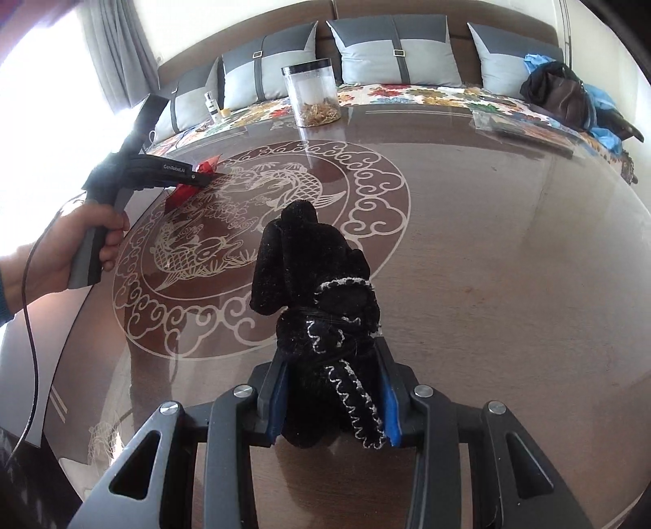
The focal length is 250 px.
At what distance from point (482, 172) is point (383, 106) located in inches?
11.68

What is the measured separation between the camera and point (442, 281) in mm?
145

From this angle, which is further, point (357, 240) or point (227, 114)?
point (227, 114)

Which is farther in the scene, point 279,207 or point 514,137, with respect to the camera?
point 514,137

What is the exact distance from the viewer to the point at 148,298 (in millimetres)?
188

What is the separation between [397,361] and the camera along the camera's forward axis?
0.399 feet

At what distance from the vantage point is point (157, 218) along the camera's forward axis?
28.3 centimetres

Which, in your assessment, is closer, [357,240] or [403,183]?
[357,240]

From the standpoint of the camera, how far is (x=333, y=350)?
0.101 meters

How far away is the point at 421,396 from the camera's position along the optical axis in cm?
7.3

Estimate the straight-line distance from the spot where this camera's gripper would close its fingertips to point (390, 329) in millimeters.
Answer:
34

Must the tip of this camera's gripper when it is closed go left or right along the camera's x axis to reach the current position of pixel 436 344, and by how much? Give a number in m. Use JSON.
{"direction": "right", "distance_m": 0.056}

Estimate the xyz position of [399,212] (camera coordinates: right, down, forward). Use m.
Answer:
(0.056, -0.053, 0.190)

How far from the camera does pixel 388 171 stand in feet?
0.758

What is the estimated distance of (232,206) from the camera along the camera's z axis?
24.5cm

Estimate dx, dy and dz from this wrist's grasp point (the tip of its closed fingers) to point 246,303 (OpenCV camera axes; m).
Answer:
(-0.057, -0.020, 0.033)

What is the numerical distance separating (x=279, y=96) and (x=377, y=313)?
1246mm

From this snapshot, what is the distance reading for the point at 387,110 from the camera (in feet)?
1.213

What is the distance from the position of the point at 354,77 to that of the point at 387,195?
3.443ft

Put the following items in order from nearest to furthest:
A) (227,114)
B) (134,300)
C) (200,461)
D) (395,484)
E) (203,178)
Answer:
1. (395,484)
2. (200,461)
3. (134,300)
4. (203,178)
5. (227,114)

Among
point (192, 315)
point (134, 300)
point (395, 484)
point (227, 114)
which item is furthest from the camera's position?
point (227, 114)

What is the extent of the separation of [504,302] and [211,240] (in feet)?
0.791

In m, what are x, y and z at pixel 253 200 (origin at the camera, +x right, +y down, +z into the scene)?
(-0.080, -0.082, 0.243)

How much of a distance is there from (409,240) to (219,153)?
1.283 ft

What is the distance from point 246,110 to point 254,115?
0.211 meters

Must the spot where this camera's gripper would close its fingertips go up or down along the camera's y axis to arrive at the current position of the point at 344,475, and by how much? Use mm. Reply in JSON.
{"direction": "down", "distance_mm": 55}

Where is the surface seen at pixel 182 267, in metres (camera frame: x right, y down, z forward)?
(-0.135, -0.011, 0.201)
